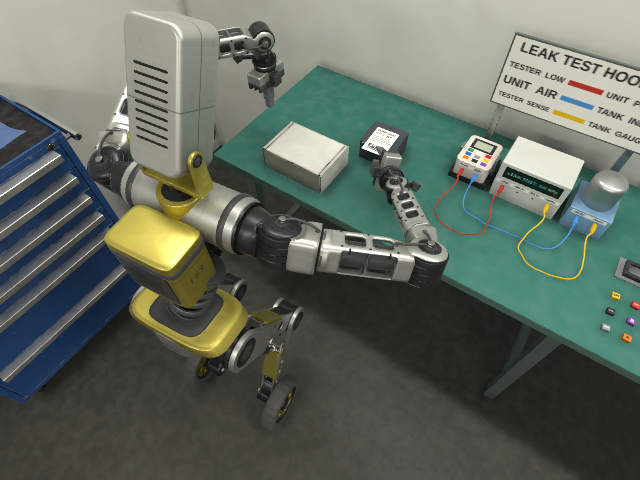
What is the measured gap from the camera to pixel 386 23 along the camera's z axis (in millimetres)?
1393

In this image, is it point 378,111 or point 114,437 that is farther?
point 114,437

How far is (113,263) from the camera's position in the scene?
164.2 centimetres

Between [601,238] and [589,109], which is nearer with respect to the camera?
[589,109]

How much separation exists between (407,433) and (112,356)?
1.288 metres

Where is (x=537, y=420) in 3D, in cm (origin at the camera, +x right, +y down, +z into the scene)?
(86.1, 71.4, 164.7)

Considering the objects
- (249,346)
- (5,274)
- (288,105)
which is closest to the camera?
(249,346)

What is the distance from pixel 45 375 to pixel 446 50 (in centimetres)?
187.8

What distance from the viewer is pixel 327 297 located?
1.972m

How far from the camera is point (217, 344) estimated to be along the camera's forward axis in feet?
3.243

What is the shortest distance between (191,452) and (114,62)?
1.616 meters

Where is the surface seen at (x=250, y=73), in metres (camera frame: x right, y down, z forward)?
(-0.196, -0.469, 1.171)

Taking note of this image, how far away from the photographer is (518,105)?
3.963 feet

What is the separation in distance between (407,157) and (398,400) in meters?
0.983

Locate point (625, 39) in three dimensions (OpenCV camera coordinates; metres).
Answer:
(0.772, -0.507, 1.051)

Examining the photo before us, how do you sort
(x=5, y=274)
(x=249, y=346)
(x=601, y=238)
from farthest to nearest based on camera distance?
1. (x=5, y=274)
2. (x=601, y=238)
3. (x=249, y=346)

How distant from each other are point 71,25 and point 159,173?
1.151m

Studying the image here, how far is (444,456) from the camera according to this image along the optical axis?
157.8 centimetres

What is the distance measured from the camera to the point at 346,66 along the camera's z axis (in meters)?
1.613

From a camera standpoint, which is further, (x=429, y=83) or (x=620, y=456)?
(x=620, y=456)

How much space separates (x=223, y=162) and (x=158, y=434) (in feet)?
3.602

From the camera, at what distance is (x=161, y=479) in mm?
1546

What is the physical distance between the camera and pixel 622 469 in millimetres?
1545
